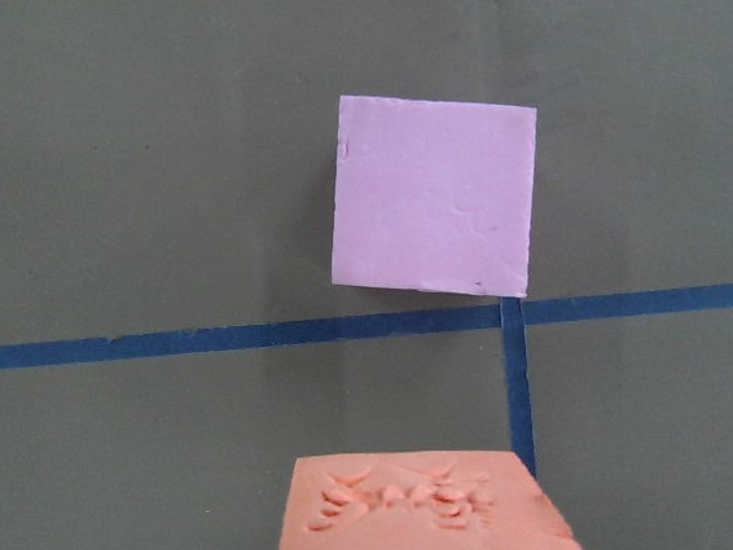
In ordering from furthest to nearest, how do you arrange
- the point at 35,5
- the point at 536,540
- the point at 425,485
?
the point at 35,5 → the point at 425,485 → the point at 536,540

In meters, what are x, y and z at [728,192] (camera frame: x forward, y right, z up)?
(0.249, 0.151, 0.035)

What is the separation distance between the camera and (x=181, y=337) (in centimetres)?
24.9

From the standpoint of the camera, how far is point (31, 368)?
0.249 meters

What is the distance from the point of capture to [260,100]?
248 mm

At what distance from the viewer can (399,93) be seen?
0.249 metres

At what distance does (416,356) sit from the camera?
24.9cm

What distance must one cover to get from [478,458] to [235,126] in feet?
0.551

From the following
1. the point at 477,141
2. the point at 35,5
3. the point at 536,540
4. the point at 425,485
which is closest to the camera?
the point at 536,540

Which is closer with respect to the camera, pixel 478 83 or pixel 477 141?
pixel 477 141

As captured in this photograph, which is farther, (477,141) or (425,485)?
(477,141)

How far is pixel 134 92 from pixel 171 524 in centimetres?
17.9

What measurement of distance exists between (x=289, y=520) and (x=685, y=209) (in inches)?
8.23

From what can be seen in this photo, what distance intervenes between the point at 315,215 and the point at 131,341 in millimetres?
92

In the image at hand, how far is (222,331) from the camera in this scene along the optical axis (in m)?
0.249

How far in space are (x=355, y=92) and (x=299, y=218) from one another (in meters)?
0.056

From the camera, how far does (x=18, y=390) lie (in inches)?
9.83

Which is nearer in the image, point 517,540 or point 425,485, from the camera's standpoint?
point 517,540

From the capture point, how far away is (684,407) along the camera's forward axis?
24.9 cm

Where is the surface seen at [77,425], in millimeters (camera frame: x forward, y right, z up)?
(250, -120, -62)

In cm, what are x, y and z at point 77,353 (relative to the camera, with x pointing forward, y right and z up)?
(24.9, -11.9, -3.3)

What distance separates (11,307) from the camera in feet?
0.818

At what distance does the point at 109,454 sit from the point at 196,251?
92 mm
